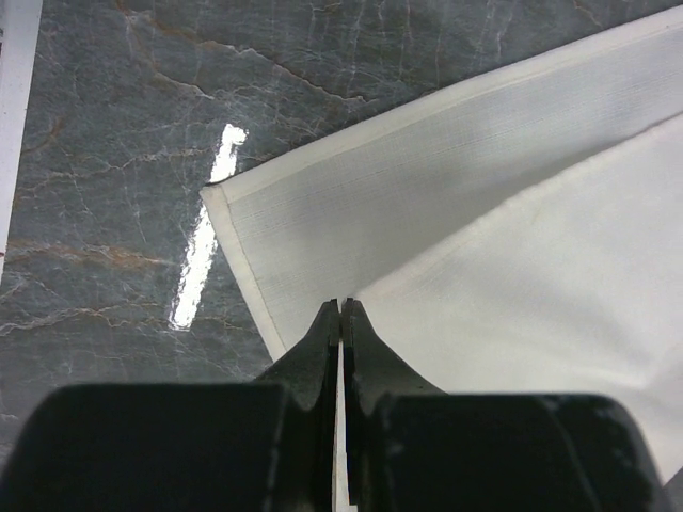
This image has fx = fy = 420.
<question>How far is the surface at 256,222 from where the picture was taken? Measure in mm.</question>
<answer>198 mm</answer>
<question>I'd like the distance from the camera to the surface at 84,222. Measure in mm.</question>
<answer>186 mm</answer>
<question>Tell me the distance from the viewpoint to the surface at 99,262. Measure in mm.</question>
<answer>193 mm</answer>
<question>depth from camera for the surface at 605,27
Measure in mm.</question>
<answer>190 mm</answer>
